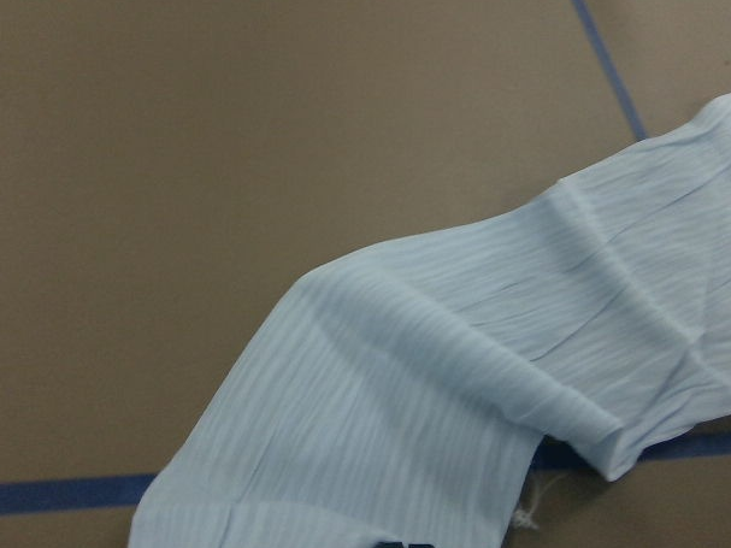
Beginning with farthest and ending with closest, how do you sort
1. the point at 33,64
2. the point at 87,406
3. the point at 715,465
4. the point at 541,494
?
the point at 33,64
the point at 715,465
the point at 541,494
the point at 87,406

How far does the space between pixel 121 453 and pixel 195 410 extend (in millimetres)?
29

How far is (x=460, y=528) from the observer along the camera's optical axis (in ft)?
0.682

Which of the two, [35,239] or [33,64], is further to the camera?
[33,64]

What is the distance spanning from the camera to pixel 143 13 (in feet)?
1.032

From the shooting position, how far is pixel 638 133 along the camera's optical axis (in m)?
0.359

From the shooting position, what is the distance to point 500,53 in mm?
370

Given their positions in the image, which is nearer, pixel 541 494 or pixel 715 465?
pixel 541 494

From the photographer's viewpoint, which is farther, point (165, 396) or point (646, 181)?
point (646, 181)

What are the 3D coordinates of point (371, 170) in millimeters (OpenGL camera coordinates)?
(3, 54, -292)

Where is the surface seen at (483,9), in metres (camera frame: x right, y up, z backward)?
(0.083, 0.186, -0.393)

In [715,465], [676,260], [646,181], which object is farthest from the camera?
[646,181]

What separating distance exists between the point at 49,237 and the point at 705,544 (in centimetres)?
29.9

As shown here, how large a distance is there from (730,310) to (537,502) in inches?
6.42

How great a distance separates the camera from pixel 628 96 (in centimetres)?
37.6

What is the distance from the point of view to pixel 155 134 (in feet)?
0.897

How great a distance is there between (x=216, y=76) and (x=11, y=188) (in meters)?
0.118

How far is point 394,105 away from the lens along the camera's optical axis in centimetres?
32.2

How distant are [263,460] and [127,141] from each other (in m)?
0.165

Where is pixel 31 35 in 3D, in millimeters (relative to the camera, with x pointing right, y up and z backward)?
(-172, 123, -288)

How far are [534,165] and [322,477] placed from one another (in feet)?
0.695

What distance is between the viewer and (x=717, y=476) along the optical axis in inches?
9.65

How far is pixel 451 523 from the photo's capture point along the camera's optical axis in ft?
0.683
